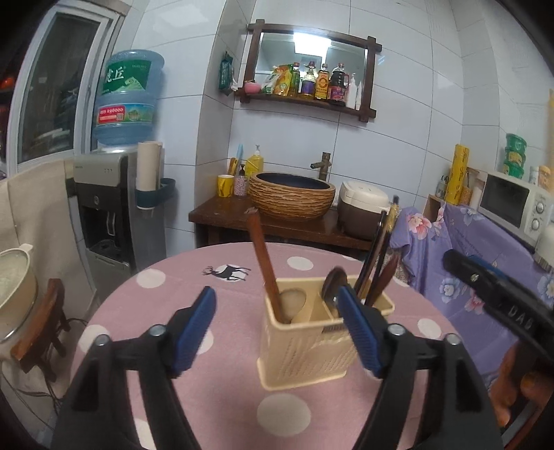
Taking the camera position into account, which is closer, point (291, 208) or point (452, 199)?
point (291, 208)

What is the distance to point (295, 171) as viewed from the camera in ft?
3.80

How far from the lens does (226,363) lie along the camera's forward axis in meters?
0.27

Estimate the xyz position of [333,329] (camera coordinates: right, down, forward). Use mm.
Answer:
(55, 95, 188)

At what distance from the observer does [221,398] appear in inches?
8.34

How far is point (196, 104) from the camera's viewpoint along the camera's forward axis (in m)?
0.69

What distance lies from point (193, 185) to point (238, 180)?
28.7cm

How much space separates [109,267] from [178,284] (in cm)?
56.0

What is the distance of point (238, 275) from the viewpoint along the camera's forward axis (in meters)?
0.48

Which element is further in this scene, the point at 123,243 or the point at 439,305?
the point at 439,305

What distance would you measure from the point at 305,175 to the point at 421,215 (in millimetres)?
661

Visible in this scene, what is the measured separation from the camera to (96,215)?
64.0 cm

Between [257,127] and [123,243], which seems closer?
[123,243]

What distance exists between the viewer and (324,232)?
79.4 cm

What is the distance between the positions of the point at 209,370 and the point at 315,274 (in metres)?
0.35

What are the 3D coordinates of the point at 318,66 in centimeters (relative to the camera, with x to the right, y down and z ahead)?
(22.4, -91.2, 88.7)

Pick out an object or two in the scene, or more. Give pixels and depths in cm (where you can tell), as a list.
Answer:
- water dispenser [114, 215]
- woven-look basin [292, 196]: 77.5 cm
- round table [170, 310]
- cream utensil holder [312, 350]: 19.8 cm

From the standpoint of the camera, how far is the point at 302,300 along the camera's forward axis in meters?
0.25
